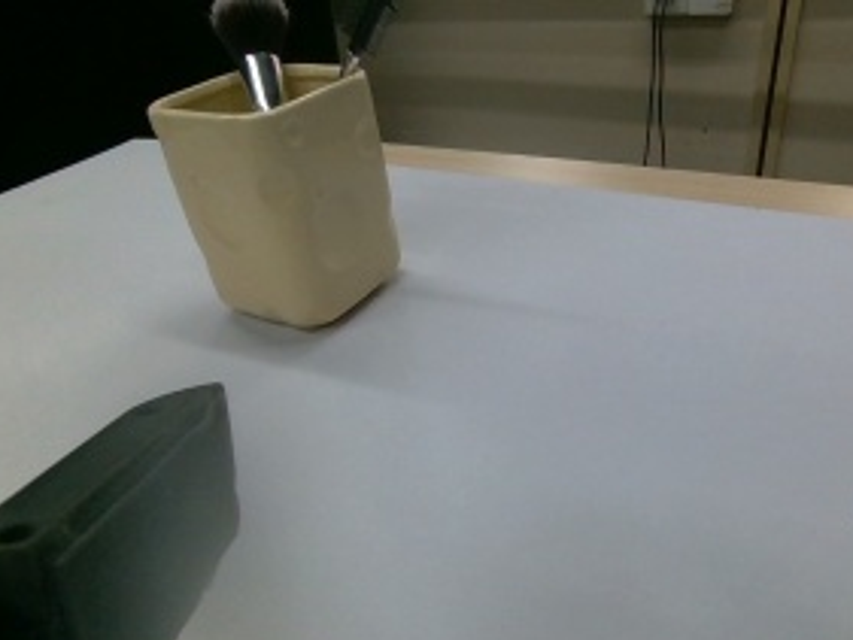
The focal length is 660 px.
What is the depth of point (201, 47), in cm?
114.9
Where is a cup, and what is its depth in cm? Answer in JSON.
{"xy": [283, 189], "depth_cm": 28.3}
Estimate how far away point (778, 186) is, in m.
0.468
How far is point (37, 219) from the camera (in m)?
0.502
